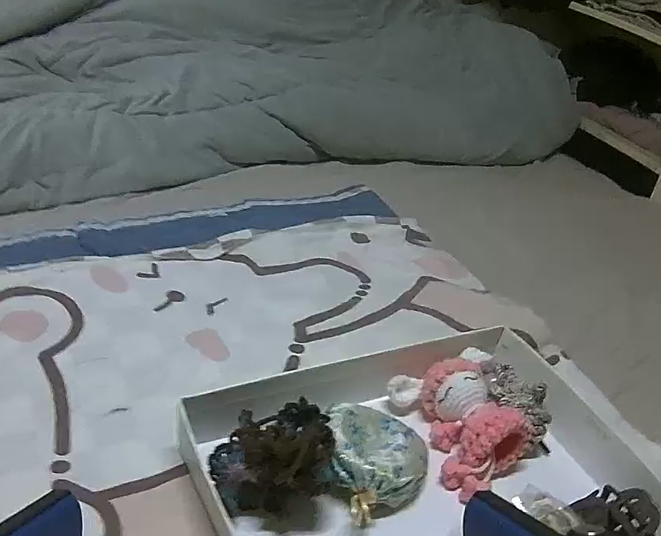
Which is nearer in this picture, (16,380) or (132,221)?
(16,380)

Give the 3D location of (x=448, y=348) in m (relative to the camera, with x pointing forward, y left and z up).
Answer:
(0.501, -0.104, -0.069)

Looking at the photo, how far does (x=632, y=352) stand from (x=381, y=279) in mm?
337

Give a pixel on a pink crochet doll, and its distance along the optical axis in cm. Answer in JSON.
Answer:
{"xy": [477, 431], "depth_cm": 41.1}

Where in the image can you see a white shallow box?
(197,454)

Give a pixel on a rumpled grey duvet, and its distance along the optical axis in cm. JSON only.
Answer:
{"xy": [80, 89], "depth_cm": 78.1}

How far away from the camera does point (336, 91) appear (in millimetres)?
935

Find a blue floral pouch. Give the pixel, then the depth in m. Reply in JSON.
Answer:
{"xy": [379, 458], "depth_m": 0.377}

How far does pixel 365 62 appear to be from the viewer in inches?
42.12

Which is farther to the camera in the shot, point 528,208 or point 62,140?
point 528,208

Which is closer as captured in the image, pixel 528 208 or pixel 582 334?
pixel 582 334

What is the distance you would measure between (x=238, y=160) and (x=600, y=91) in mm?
980

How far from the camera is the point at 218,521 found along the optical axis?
319 millimetres

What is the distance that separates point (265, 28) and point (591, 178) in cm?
72.9

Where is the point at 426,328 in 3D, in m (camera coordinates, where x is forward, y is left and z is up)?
(0.572, -0.096, -0.058)

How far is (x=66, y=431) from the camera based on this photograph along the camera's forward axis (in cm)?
38.3

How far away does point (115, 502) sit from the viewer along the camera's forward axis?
342 mm

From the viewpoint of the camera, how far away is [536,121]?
1.144 metres

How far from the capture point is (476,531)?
0.422ft

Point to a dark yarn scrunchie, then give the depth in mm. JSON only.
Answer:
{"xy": [274, 470], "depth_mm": 330}

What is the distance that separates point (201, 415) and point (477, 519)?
0.292 m

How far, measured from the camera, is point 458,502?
0.397m
